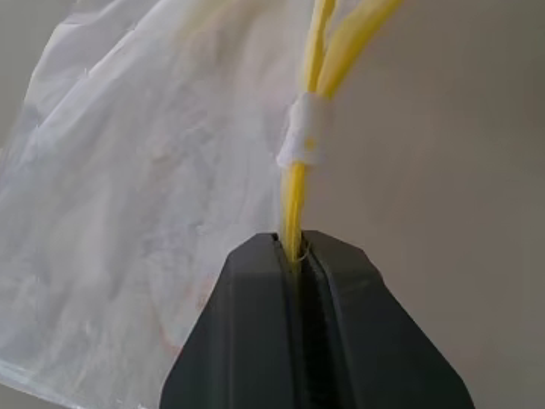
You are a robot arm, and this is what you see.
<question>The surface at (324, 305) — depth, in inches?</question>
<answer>The camera is 3 inches from the surface at (324, 305).</answer>
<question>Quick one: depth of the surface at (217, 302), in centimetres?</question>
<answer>Depth: 7 centimetres.</answer>
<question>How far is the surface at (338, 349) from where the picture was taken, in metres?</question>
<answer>About 0.07 metres from the camera.</answer>
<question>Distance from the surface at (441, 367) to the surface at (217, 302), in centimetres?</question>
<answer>That's roughly 3 centimetres.</answer>
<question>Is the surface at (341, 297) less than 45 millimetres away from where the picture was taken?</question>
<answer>no</answer>
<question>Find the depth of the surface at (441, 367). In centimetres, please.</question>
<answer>That's 7 centimetres.</answer>
